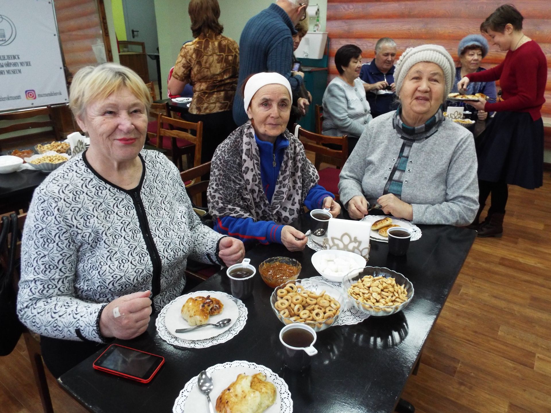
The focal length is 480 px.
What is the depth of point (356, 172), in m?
2.034
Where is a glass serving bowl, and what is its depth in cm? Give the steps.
Position in the image: (316, 289)
Endpoints: (270, 300), (346, 304)
Size in pixels = sqrt((346 - 270)^2 + (304 - 300)^2) = 76 px
True size ≈ 20.4 cm
Distance from the camera = focal length * true size / size in pixels = 480 * 20.4 / 76 = 128.8 cm
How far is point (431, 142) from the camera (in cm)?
181.5
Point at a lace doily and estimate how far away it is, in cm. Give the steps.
Position in the image: (205, 341)
Endpoints: (158, 332), (246, 318)
Size in pixels = sqrt((246 - 158)^2 + (332 - 318)^2) = 89 px
True size ≈ 21.9 cm
Distance from the camera = focal length * true size / size in pixels = 480 * 21.9 / 89 = 118.1 cm
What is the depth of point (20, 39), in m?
4.015
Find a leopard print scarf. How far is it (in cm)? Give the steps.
Position in the image: (248, 183)
Endpoints: (210, 175), (314, 185)
Size in pixels = sqrt((314 - 210)^2 + (185 - 175)^2) = 104 px
True size ≈ 38.2 cm
Distance from the camera = focal length * true size / size in pixels = 480 * 38.2 / 104 = 176.3 cm
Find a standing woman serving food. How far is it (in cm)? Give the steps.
Position in the image: (510, 118)
Endpoints: (500, 235), (516, 11)
Size in pixels = sqrt((516 - 500)^2 + (235 - 11)^2) = 225 px
True size ≈ 144.7 cm
Distance from the camera = focal length * true size / size in pixels = 480 * 144.7 / 225 = 308.7 cm
